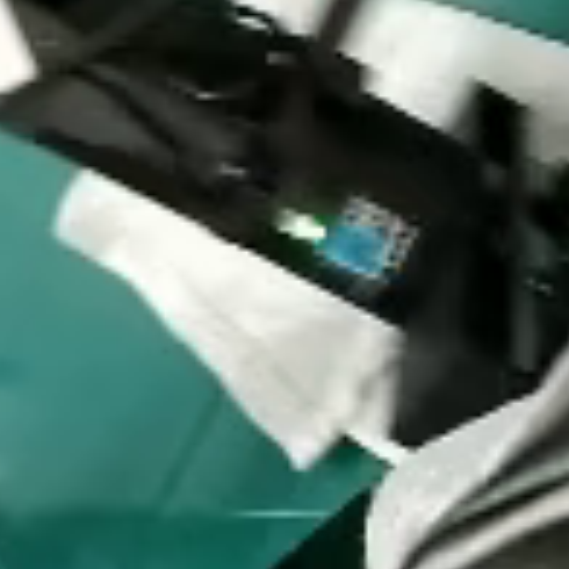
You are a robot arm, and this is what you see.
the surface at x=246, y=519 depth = 0.545 metres
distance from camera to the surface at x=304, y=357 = 0.522 metres
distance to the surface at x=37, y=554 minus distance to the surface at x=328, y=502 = 0.136 metres
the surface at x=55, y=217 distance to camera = 0.678 metres
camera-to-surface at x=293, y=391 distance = 0.523 metres
